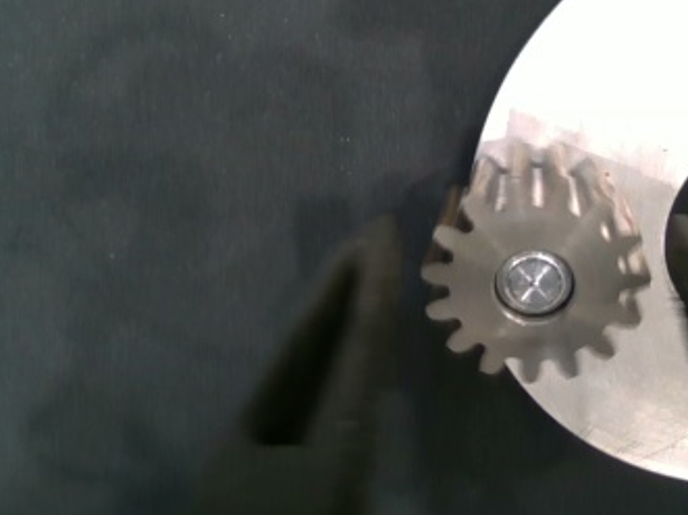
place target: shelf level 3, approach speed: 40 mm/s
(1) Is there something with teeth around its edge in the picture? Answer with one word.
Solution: Yes
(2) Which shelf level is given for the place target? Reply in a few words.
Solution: Shelf level 3
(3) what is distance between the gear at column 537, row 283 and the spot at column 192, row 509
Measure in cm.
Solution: 6.8 cm.
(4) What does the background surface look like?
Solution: It is a dark, nearly black, smooth surface.
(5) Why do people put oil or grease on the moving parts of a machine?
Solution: It reduces friction and wear so the parts move smoothly.
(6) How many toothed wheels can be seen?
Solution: There is one toothed wheel.
